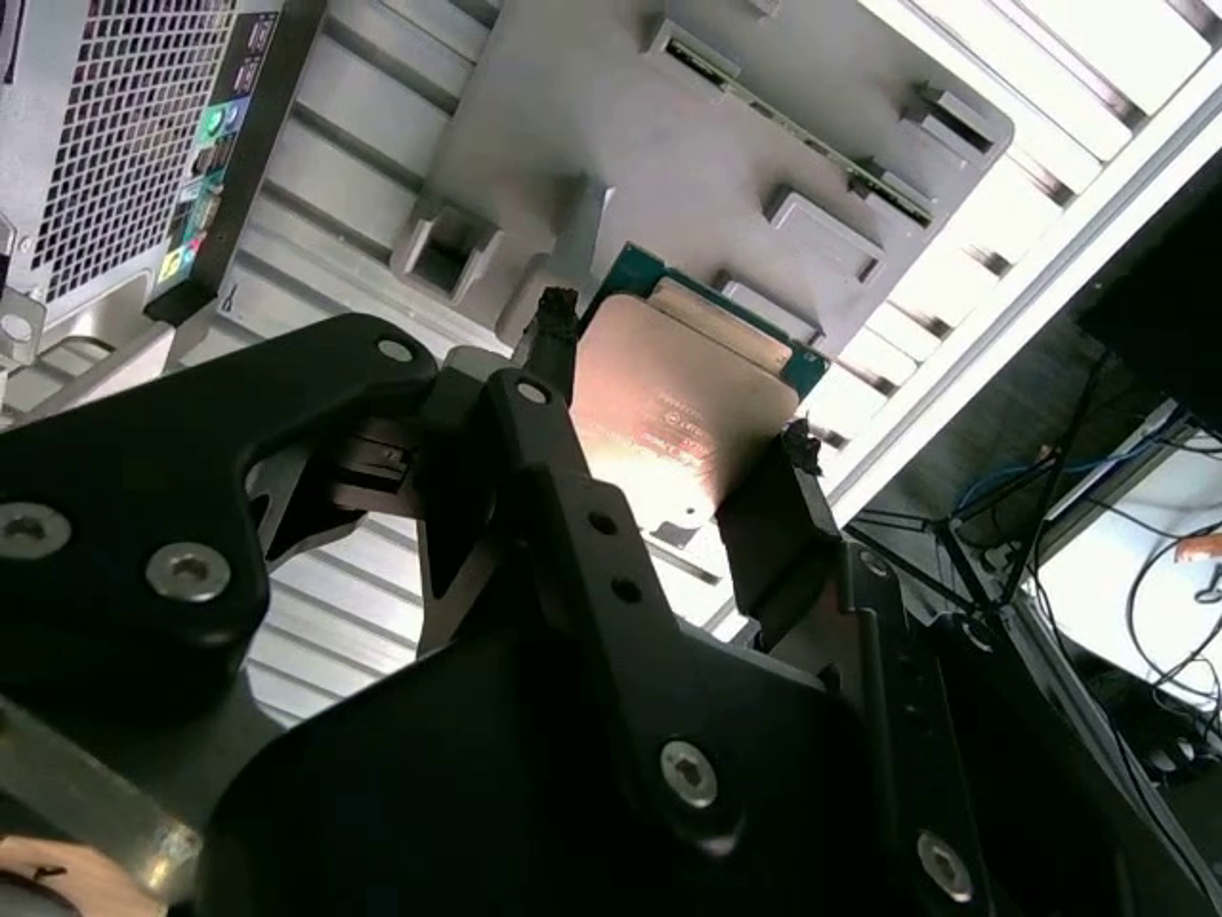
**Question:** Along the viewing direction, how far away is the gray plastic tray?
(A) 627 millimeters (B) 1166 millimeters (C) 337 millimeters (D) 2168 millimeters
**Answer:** (C)

